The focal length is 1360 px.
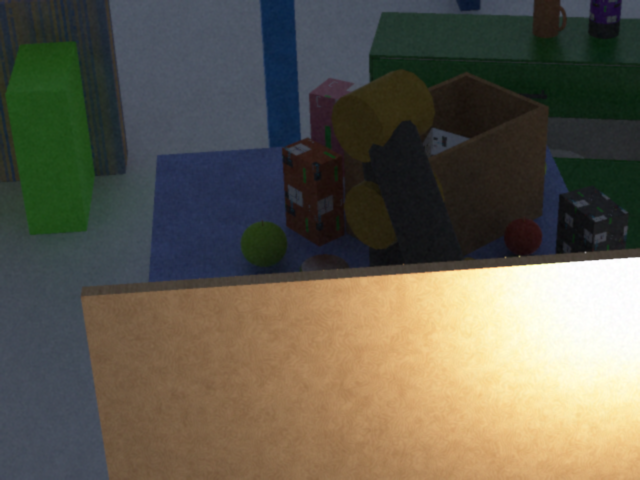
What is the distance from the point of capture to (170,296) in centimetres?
155.7

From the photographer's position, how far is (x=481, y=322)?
1.608 metres

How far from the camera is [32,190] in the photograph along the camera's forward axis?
3.987 m

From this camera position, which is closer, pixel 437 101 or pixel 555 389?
pixel 555 389

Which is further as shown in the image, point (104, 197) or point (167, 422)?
point (104, 197)

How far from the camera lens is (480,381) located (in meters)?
1.654

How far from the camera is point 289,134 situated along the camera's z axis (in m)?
3.565

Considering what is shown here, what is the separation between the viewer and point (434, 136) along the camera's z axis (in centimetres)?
235.4

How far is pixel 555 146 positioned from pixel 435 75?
379 mm

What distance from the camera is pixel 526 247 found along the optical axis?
2.328 meters

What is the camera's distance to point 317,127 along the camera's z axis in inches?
97.57

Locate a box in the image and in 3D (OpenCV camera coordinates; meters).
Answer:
[313, 191], at (-0.011, -0.084, 2.357)

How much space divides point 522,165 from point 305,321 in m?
0.898

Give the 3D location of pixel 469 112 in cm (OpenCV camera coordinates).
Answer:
(27.6, -23.6, 250.8)

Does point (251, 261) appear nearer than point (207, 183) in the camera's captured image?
Yes

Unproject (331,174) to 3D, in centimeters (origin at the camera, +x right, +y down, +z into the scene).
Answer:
(2.0, -11.4, 235.5)

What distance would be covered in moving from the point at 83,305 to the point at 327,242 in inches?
35.85

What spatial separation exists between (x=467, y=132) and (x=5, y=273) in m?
1.824
